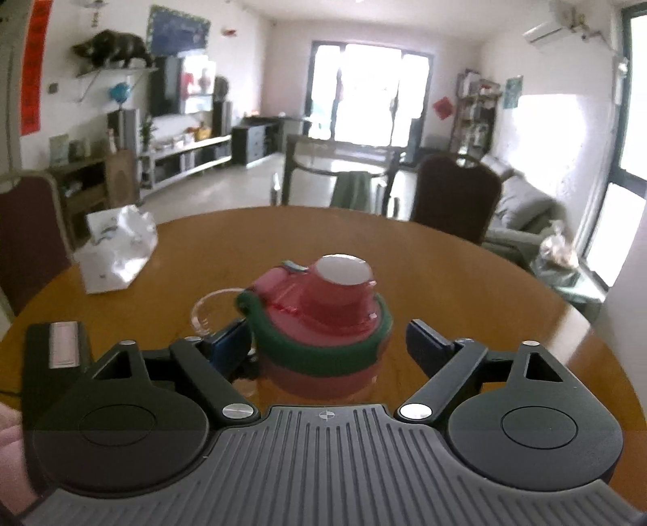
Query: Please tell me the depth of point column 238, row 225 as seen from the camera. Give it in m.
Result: 0.58 meters.
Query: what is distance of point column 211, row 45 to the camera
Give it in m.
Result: 2.85 meters.
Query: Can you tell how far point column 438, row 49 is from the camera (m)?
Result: 3.56 meters.
